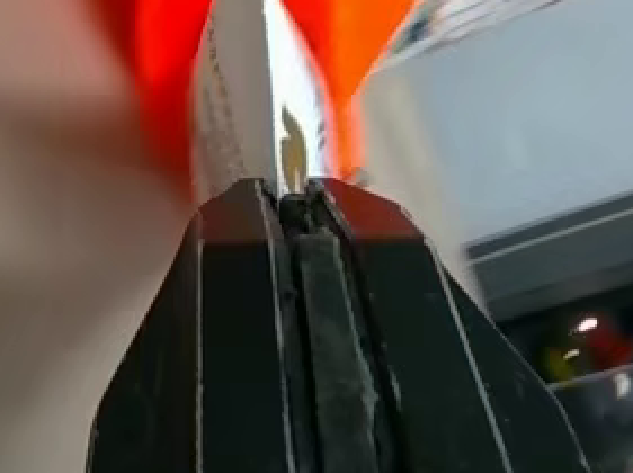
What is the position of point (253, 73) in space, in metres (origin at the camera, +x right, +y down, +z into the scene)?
(-0.008, -0.019, 0.105)

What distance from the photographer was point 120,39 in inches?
7.56

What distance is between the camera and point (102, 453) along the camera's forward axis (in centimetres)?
6.2

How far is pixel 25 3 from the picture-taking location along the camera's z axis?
0.159 m

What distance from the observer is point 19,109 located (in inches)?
5.69

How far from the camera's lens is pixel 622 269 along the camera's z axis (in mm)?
717

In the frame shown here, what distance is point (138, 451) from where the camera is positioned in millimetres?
62

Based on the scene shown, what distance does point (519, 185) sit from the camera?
74.7 centimetres

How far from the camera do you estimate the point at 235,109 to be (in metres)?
0.107

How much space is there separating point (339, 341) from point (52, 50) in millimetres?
116

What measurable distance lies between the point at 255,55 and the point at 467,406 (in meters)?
0.055

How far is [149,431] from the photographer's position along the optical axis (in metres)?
0.063

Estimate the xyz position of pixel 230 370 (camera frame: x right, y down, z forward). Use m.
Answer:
(-0.006, 0.009, 0.065)

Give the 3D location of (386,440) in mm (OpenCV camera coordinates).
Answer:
(5, 14, 64)

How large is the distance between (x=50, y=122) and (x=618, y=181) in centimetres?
64.7
